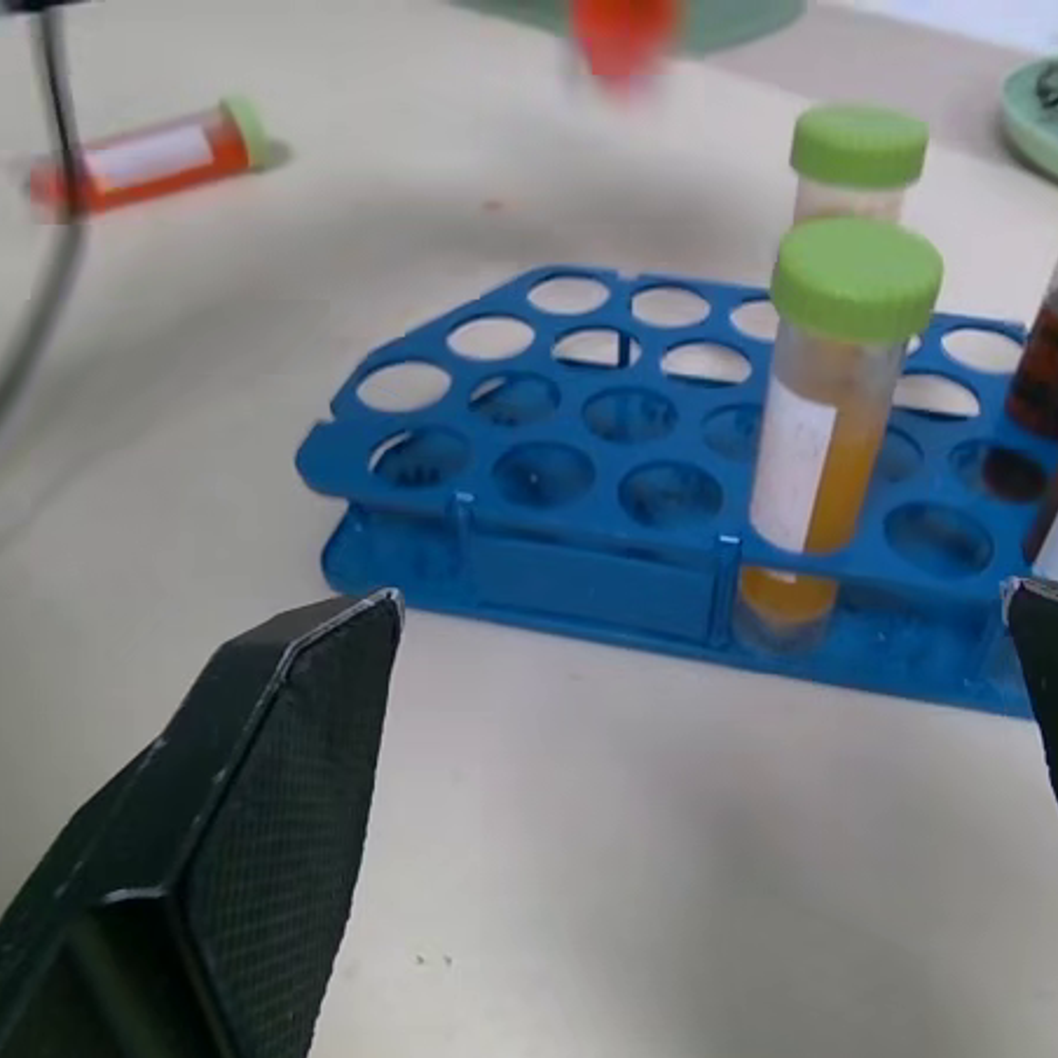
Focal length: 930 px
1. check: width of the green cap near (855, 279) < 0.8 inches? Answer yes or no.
no
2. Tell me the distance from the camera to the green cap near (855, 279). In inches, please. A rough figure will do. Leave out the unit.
7
